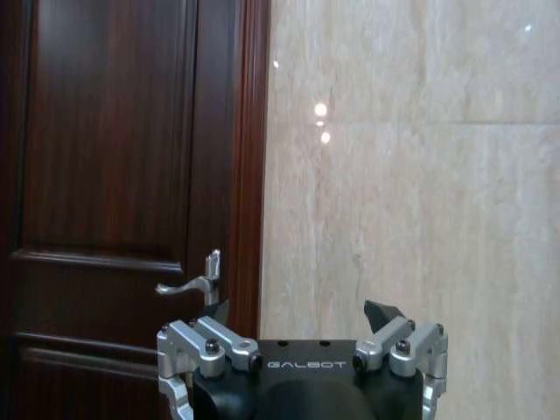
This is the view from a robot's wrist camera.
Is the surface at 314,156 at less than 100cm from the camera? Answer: yep
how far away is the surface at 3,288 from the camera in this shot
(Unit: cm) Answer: 65.5cm
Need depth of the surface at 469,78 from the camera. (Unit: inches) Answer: 16.8in
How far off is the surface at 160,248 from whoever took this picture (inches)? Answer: 23.6in
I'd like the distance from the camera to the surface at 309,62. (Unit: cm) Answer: 46.8cm
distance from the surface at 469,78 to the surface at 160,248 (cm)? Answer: 60.4cm
